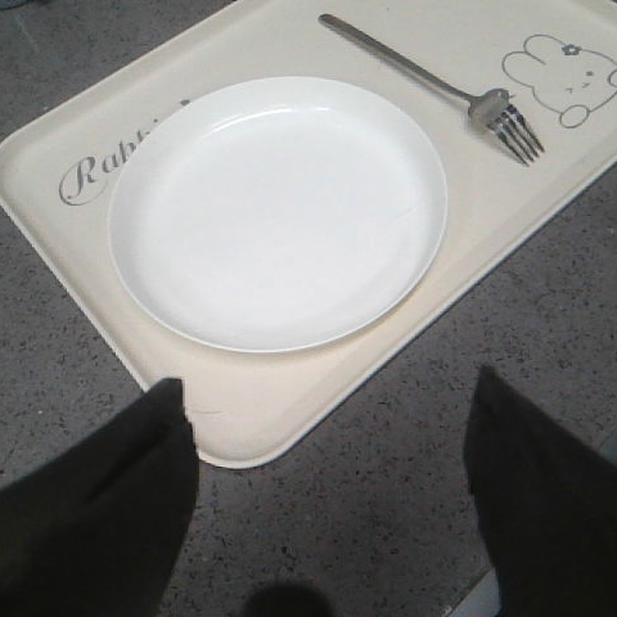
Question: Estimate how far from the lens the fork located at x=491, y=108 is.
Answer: 14.9 inches.

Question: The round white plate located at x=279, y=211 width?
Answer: 7.2 inches.

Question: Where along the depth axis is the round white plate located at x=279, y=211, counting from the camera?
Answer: 14.1 inches.

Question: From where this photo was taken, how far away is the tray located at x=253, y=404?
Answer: 11.9 inches.

